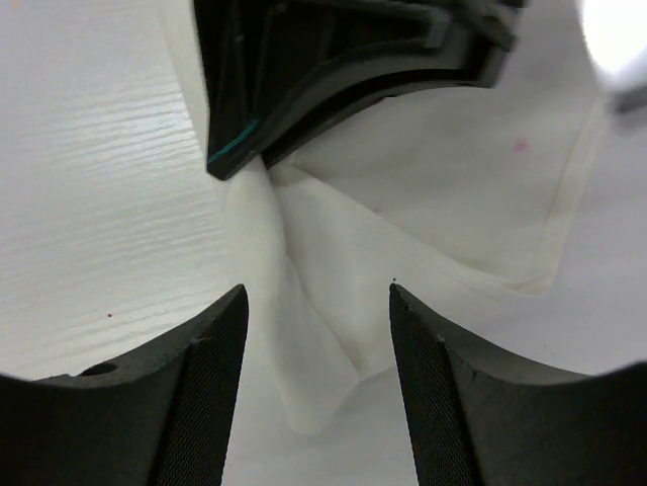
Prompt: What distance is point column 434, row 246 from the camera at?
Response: 21.3 cm.

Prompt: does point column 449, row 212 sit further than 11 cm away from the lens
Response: Yes.

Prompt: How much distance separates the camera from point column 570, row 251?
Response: 22.1 cm.

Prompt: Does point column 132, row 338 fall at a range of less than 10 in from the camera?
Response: Yes.

